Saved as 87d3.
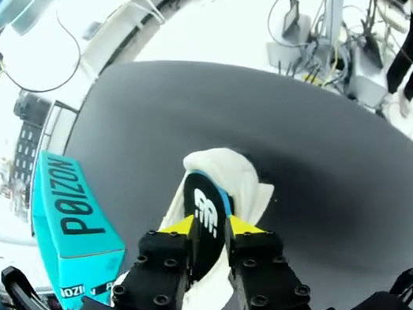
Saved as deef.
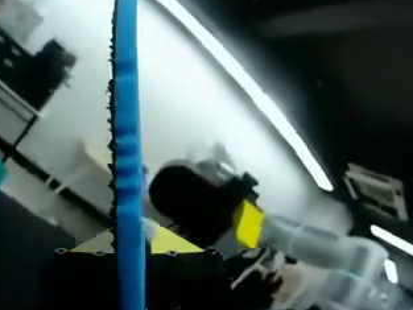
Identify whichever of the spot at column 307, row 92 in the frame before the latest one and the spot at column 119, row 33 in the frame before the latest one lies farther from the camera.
Probably the spot at column 119, row 33 in the frame before the latest one.
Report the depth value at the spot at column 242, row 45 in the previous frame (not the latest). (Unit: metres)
Somewhere near 1.23 m.
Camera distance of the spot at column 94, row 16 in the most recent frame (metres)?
Estimated at 2.55 m.
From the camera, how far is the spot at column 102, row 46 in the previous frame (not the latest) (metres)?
Approximately 1.96 m.
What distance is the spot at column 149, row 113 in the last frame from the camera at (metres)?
Its depth is about 3.13 m.
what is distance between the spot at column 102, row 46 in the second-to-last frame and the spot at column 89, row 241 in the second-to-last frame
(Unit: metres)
roughly 3.06 m
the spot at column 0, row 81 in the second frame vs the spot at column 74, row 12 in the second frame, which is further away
The spot at column 74, row 12 in the second frame is further.
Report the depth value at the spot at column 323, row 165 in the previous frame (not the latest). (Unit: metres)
Maybe 0.18 m.
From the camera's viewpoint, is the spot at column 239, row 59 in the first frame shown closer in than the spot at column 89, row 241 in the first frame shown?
Nope.
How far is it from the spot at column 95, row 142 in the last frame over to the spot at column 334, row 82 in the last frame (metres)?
I'd say 3.00 m.
